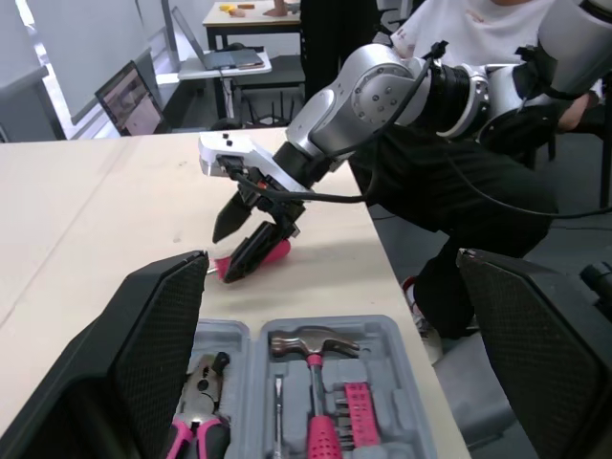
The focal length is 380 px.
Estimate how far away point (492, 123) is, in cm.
34.3
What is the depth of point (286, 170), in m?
0.35
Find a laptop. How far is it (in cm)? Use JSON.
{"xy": [128, 102], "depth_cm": 110.1}
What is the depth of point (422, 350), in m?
0.33
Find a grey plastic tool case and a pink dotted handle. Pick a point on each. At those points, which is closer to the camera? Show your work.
Grey plastic tool case: at (383, 367), depth ≈ 30.5 cm
Pink dotted handle: at (323, 444), depth ≈ 24.8 cm
Depths: 24.8 < 30.5
Closer to the camera: pink dotted handle
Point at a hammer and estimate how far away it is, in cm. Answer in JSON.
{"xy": [309, 341], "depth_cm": 32.2}
